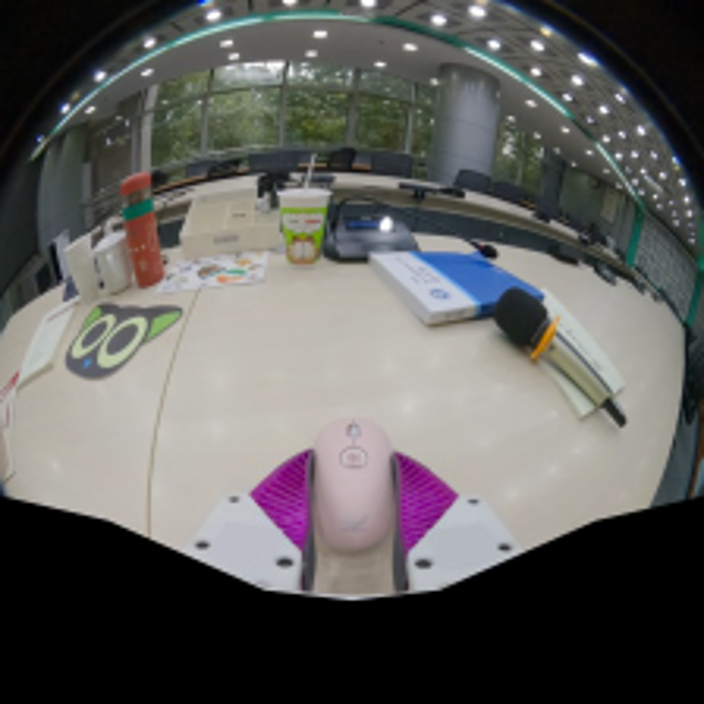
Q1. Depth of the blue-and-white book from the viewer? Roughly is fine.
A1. 16in

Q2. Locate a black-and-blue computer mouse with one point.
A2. black-and-blue computer mouse not found

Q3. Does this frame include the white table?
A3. yes

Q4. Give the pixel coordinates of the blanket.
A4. not found

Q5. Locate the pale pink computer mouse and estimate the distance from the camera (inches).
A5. (x=350, y=485), 5in

